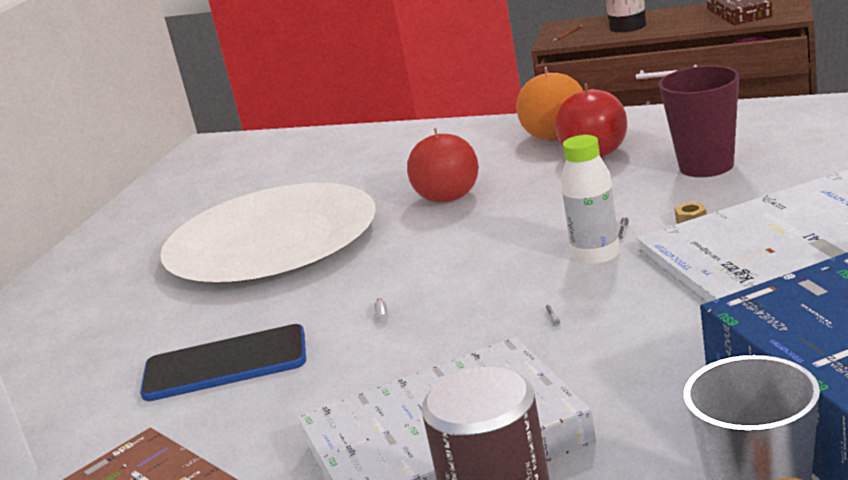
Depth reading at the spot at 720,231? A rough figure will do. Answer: 1.06 meters.
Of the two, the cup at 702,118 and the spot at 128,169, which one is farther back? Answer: The spot at 128,169.
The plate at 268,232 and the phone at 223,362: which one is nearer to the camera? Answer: The phone.
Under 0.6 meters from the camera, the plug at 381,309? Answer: No.
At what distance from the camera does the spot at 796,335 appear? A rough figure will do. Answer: 0.76 meters.
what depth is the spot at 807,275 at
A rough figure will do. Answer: 0.83 meters.
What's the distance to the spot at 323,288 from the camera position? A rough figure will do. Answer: 1.13 meters.
